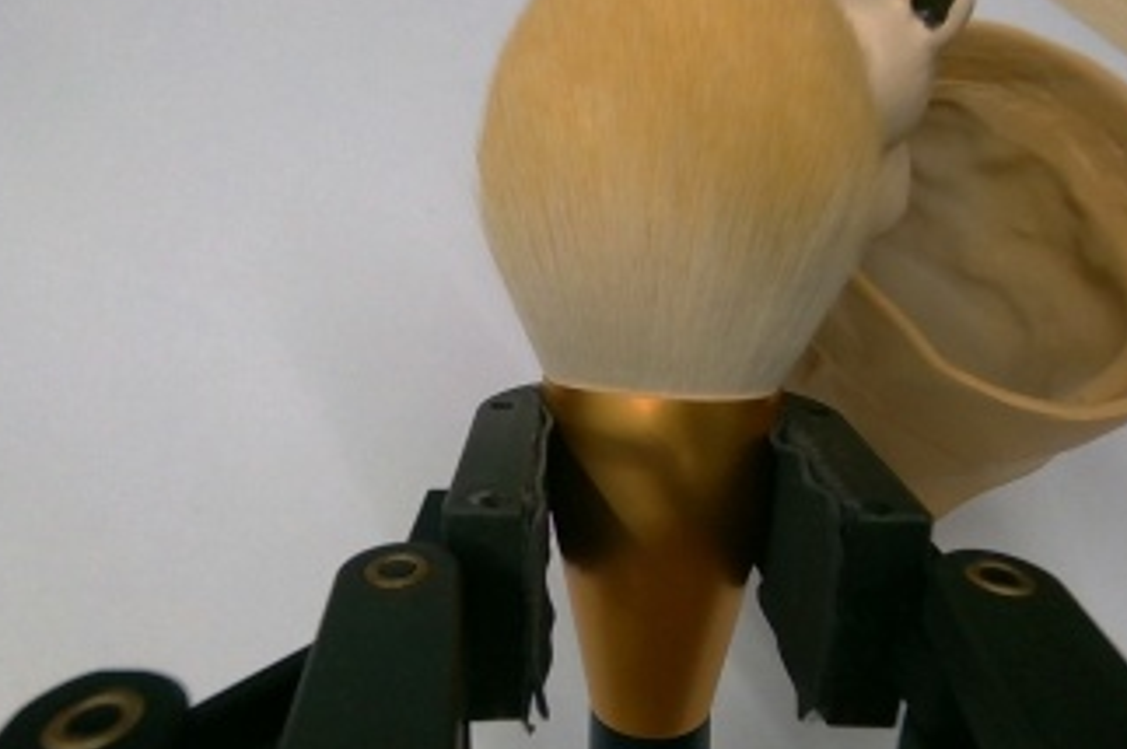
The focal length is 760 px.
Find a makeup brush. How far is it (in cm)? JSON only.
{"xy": [673, 155], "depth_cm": 6.5}
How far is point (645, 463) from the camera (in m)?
0.083
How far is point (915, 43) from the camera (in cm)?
9.8
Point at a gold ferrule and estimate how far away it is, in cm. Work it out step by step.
Position in the image: (663, 470)
Endpoints: (640, 737), (661, 398)
Size in pixels = sqrt((661 - 640)^2 + (737 - 398)^2) = 340 px
True size ≈ 4.0 cm
Depth = focal length * true size / size in pixels = 760 * 4.0 / 340 = 8.9 cm
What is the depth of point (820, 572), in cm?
7.5
